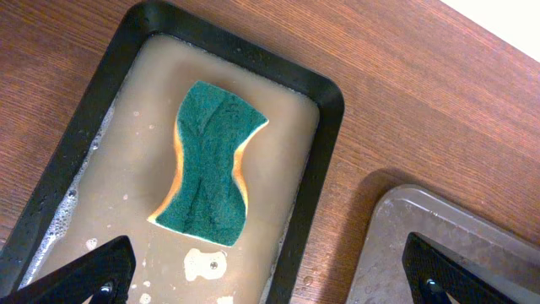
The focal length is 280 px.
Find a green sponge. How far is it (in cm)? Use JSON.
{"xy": [207, 165], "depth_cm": 21.1}
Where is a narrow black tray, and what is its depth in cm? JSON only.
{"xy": [325, 93], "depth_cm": 25.3}
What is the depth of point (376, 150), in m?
0.294
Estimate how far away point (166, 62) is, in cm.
24.1
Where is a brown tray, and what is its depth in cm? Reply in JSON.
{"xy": [381, 263], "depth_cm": 27.4}
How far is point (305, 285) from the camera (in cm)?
25.1
